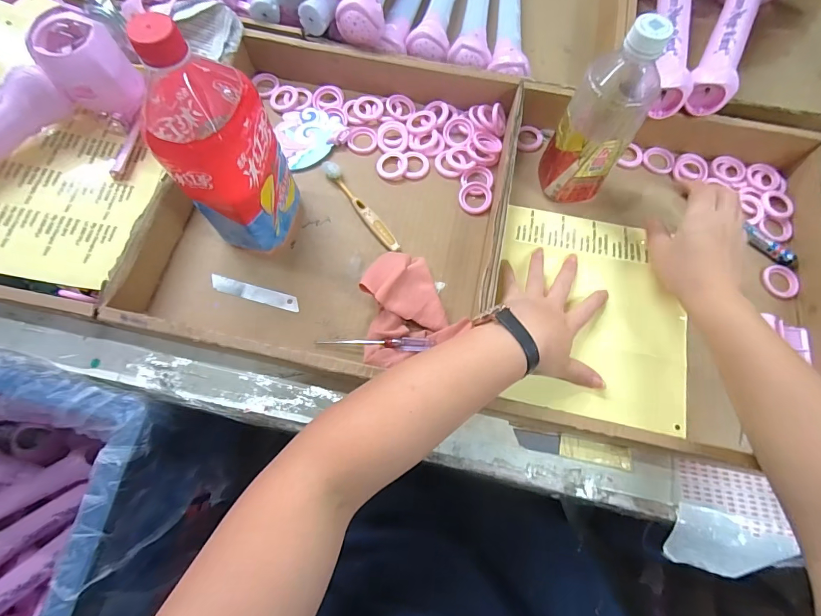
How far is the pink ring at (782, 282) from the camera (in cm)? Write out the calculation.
Edges: (761, 281), (799, 281)
True span across the line of sight ≈ 4.2 cm
Span in pixels = 799 − 761 = 38 px
Focal length ≈ 410 px
Depth = focal length × true span / span in pixels = 410 × 4.2 / 38 = 45.3 cm
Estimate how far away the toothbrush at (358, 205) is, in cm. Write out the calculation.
Edges: (324, 162), (395, 251)
True span across the line of sight ≈ 13.0 cm
Span in pixels = √((395 − 324)² + (251 − 162)²) = 114 px
Depth = focal length × true span / span in pixels = 410 × 13.0 / 114 = 46.8 cm
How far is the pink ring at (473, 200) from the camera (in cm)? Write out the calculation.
Edges: (457, 198), (492, 198)
True span across the line of sight ≈ 4.0 cm
Span in pixels = 492 − 457 = 35 px
Depth = focal length × true span / span in pixels = 410 × 4.0 / 35 = 46.9 cm
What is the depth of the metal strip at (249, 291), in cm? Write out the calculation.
Edges: (211, 281), (298, 305)
True span across the line of sight ≈ 9.5 cm
Span in pixels = √((298 − 211)² + (305 − 281)²) = 90 px
Depth = focal length × true span / span in pixels = 410 × 9.5 / 90 = 43.3 cm
